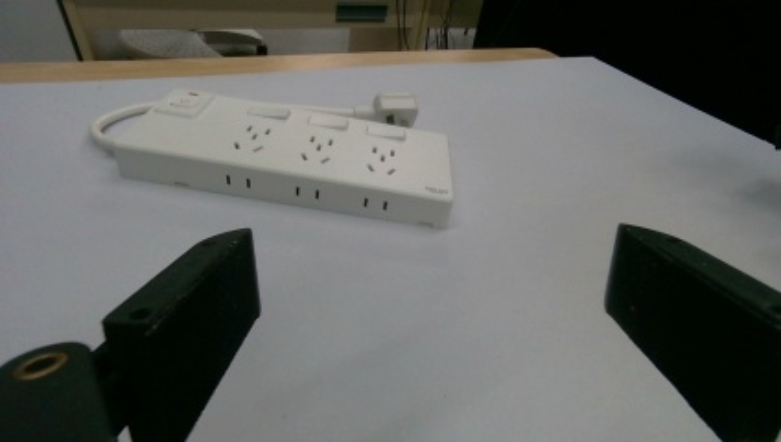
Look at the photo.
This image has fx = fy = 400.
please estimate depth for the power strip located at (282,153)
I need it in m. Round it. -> roughly 0.26 meters
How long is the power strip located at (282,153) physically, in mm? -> roughly 210 millimeters
